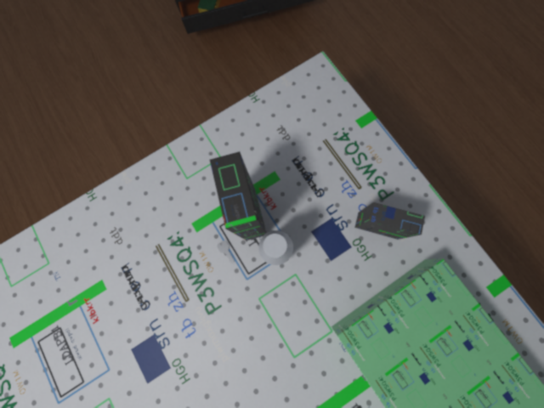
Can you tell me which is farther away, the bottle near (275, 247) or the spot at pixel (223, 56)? the spot at pixel (223, 56)
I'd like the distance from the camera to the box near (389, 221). about 15.7 in
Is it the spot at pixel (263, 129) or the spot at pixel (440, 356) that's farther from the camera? the spot at pixel (263, 129)
